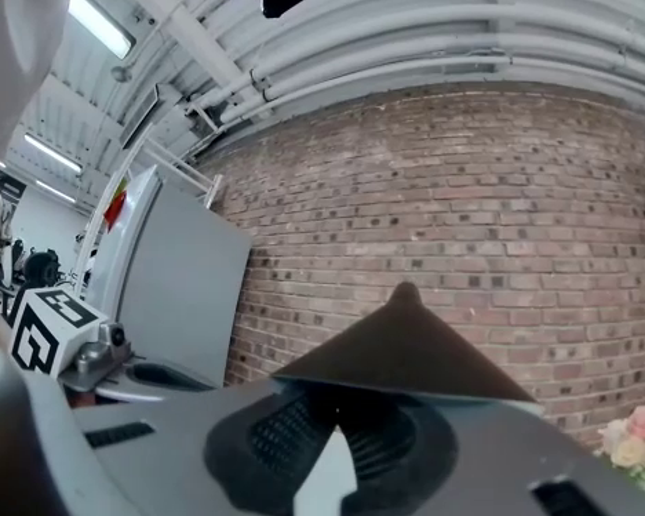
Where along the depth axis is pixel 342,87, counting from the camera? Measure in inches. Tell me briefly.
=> From where the picture was taken, pixel 342,87 is about 48.8 in away.
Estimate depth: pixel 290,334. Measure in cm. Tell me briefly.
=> The camera is separated from pixel 290,334 by 84.6 cm.
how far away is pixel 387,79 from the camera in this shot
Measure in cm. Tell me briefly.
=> In camera coordinates, pixel 387,79 has a depth of 111.5 cm.
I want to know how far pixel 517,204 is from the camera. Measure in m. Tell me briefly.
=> The distance from the camera to pixel 517,204 is 0.591 m.
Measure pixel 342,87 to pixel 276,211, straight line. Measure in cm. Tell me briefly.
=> Pixel 276,211 lies at a distance from pixel 342,87 of about 103.8 cm.
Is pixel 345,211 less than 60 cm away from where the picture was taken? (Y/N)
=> N
